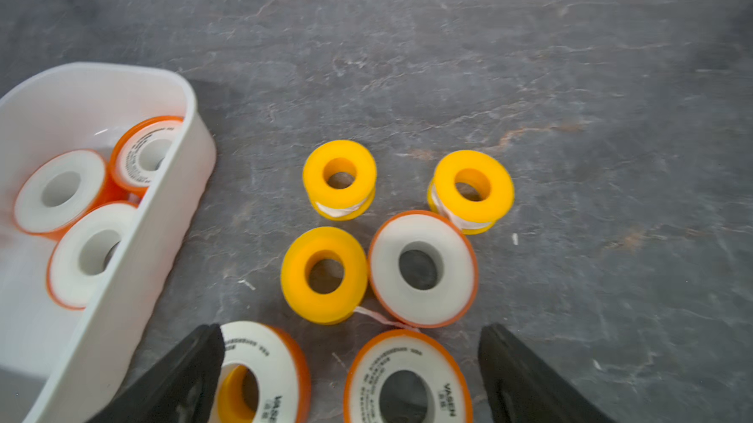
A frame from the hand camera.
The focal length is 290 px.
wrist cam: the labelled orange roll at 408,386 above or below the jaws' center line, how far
Down: 4.1 in.

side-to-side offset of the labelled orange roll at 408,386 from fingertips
Right: 1.4 in.

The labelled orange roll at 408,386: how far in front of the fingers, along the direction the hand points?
1.8 in.

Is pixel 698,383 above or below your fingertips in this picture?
Below.

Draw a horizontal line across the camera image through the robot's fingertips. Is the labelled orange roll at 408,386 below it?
Yes.

